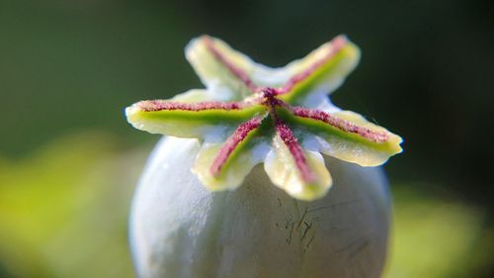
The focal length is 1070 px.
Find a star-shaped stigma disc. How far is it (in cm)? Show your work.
Pixel: (268, 119)
Opposite edges: (129, 107), (400, 139)
Apparent span = √((400 - 129)² + (139 - 107)²) = 273 px
Real span ≈ 1.5 cm
Depth = focal length × real span / apparent span = 1070 × 1.5 / 273 = 5.9 cm
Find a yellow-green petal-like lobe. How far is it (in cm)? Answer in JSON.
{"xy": [358, 143], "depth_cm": 5.8}
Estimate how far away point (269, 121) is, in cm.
6.0
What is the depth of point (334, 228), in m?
0.058
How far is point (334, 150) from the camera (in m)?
0.058
